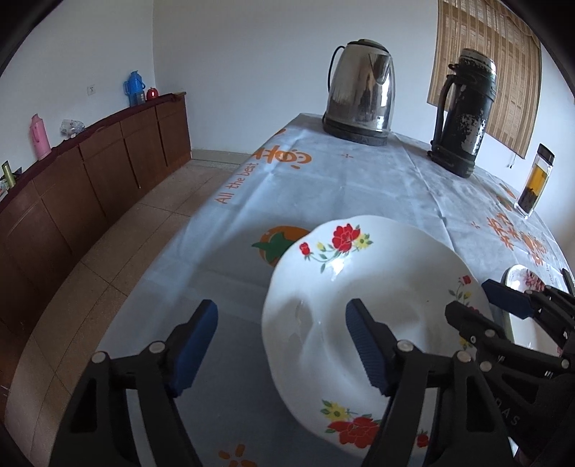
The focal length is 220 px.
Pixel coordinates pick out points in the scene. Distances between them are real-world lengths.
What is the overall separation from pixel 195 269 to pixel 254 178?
5.94 inches

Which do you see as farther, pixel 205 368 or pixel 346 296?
pixel 346 296

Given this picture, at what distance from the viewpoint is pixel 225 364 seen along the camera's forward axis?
117 millimetres

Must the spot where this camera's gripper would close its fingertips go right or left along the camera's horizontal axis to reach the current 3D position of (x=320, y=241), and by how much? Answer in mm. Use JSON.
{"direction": "right", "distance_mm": 29}

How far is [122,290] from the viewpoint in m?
1.02

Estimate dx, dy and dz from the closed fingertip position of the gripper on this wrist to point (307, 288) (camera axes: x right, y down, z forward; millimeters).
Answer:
(18, -7, 9)

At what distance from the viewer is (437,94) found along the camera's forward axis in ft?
3.51

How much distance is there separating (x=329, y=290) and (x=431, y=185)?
308mm

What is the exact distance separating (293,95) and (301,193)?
66.73 inches

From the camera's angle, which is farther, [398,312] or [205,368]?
[398,312]

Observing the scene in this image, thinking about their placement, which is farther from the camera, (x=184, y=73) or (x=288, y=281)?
(x=184, y=73)

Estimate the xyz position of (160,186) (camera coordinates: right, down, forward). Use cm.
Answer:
(-111.8, -55.0, 177.7)

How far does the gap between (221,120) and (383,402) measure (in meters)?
2.23

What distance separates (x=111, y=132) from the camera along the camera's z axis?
1.10 meters

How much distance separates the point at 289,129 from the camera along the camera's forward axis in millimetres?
440

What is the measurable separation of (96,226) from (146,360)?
179.8 centimetres

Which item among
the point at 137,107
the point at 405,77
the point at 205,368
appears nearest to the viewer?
the point at 205,368

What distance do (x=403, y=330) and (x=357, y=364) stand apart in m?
0.05

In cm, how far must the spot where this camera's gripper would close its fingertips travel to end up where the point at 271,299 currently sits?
1.3

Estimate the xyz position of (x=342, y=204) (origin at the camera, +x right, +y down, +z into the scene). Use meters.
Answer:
(0.070, -0.047, 0.241)

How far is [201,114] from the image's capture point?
70.83 inches

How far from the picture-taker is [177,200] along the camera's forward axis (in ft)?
5.33

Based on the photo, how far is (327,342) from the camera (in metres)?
0.13

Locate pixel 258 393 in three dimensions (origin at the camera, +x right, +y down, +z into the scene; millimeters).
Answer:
(-13, 86, 106)

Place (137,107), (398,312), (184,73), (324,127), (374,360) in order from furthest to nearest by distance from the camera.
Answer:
(184,73) > (137,107) > (324,127) > (398,312) > (374,360)

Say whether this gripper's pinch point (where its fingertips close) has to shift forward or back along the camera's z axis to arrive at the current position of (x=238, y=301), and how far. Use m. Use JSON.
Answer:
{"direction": "forward", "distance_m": 0.019}

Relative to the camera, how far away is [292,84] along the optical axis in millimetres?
1415
